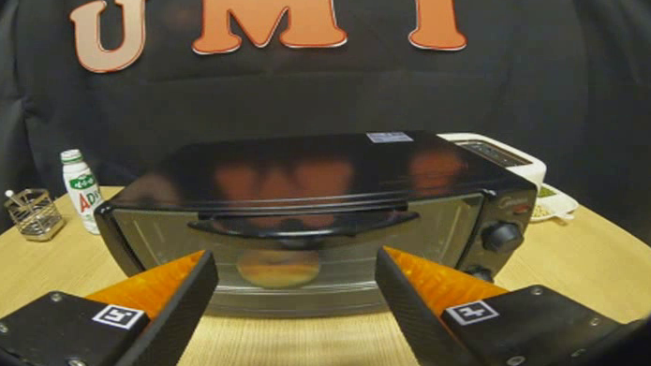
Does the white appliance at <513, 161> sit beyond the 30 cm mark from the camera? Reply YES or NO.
YES.
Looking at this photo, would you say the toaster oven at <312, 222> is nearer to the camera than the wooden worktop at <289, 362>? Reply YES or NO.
YES.
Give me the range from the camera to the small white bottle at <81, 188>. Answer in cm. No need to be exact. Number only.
40
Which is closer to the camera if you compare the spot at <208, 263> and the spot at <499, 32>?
spot at <208, 263>
